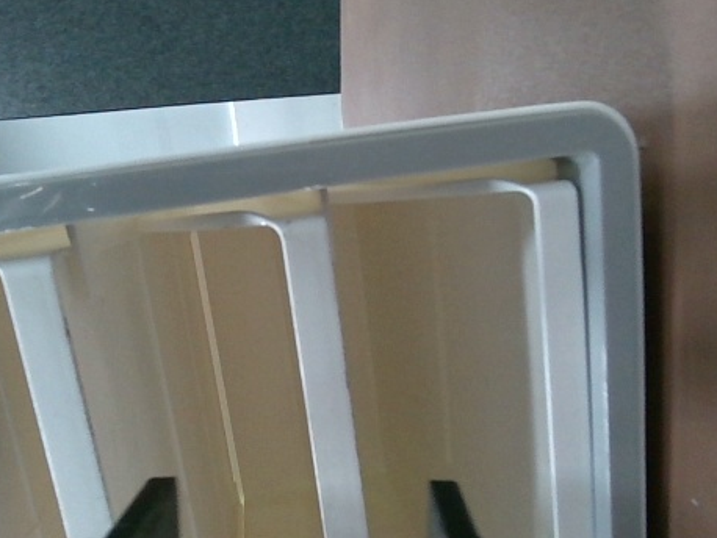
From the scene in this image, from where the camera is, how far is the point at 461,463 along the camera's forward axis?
0.752ft

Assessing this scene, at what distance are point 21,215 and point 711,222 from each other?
156 mm

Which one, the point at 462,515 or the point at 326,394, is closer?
the point at 462,515

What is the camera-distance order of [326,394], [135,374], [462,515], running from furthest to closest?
1. [135,374]
2. [326,394]
3. [462,515]

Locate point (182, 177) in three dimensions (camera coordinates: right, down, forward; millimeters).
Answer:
(-39, -20, 133)

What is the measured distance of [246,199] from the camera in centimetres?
13.9

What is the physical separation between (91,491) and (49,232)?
6.6cm

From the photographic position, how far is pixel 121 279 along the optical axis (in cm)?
19.9

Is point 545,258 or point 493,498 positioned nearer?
point 545,258

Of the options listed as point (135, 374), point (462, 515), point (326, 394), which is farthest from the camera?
point (135, 374)

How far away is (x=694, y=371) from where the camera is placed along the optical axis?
0.507ft

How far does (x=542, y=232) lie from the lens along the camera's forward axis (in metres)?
0.16

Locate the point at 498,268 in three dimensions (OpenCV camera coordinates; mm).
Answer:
(42, 0, 184)

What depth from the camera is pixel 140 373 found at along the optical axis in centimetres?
20.4

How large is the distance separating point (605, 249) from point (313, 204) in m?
0.07

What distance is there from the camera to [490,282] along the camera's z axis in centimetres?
19.1

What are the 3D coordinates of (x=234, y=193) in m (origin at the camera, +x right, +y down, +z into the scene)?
(-0.028, -0.017, 0.137)

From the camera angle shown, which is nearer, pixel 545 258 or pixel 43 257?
pixel 43 257

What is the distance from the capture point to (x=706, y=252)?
0.15 meters

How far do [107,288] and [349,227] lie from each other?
0.12 metres

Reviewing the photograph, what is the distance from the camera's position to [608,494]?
0.544 feet
